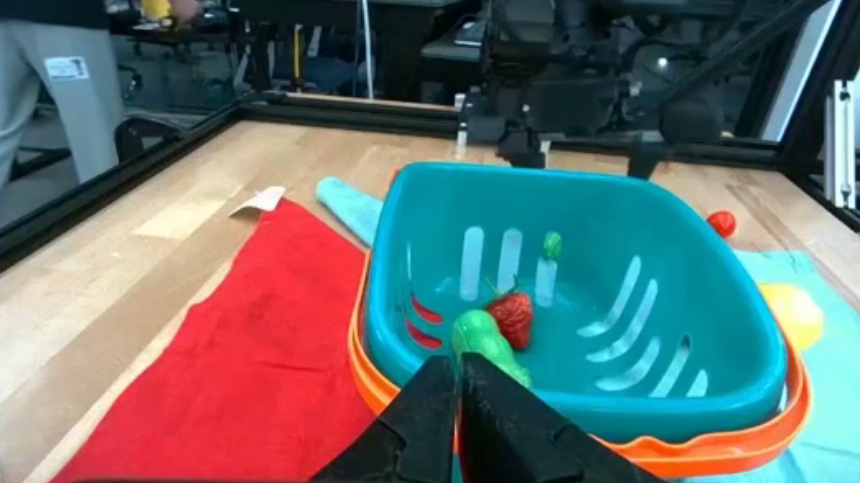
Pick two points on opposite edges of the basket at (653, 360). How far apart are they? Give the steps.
Real size ≈ 15.7 cm
Edge pixels: (369, 268), (782, 336)
Size in the image = √((782 - 369)² + (336 - 268)²) = 419 px
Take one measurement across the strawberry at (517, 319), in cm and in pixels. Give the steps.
Real size ≈ 3.1 cm
Edge pixels: (502, 295), (530, 338)
Size in the image = √((530 - 502)² + (338 - 295)²) = 51 px
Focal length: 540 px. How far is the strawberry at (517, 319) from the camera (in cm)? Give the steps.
Depth = focal length × real size / size in the image = 540 × 3.1 / 51 = 32.8 cm
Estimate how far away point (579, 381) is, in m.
0.306
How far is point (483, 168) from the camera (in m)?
0.348
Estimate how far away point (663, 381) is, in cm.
27.1
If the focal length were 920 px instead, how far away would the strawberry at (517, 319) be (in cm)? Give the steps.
Depth = focal length × real size / size in the image = 920 × 3.1 / 51 = 55.9 cm
